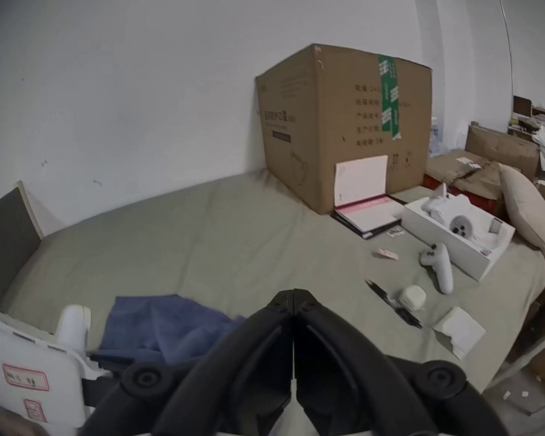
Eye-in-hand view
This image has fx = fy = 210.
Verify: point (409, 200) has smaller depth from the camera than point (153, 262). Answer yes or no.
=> No
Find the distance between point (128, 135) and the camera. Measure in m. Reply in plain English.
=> 0.829 m or so.
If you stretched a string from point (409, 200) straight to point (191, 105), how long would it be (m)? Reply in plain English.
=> Roughly 1.030 m in a straight line.
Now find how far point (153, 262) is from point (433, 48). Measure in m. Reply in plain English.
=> Best guess: 2.248 m.
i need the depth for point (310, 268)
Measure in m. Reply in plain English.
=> I'd estimate 0.444 m.
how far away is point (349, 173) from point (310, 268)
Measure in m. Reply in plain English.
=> My estimate is 0.324 m.
